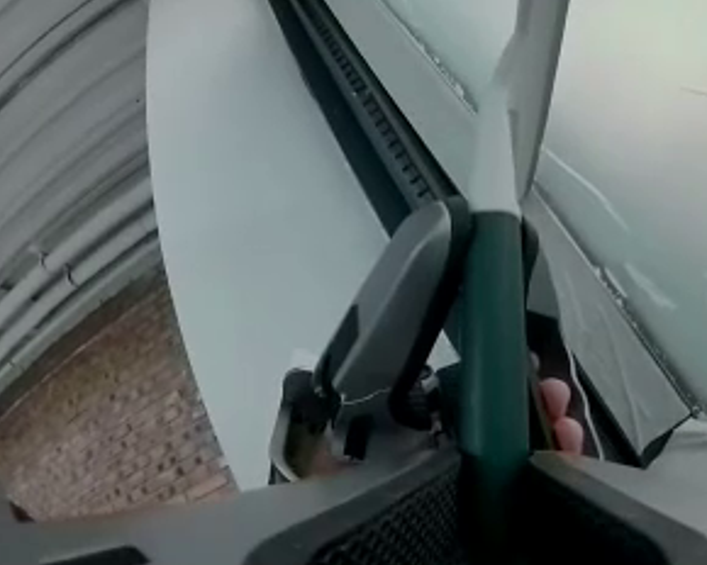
Input: The spot at <366, 434> vs the spot at <298, 347>: is the first one nearer the camera?
Output: yep
Input: Let me check the distance from the spot at <354, 227> to the spot at <288, 176>.
Output: ~11.1 cm
Input: So how far is the spot at <298, 347> from the spot at <593, 485>?
Output: ~31.3 cm
Input: Judge whether the spot at <354, 227> lies more than 20 cm away from the camera.
Output: yep
Input: how far is the spot at <196, 266> from the spot at <269, 101> in real life
Output: ~22.9 cm
Input: Which of these is closer to the viewer: the spot at <593, 485> or the spot at <196, 266>?
Output: the spot at <593, 485>
Input: How far is the spot at <288, 176> from me, looking through this camera?
Output: ~42.8 cm
Input: How far from the camera would you say the spot at <269, 101> is?
Output: ~48.3 cm
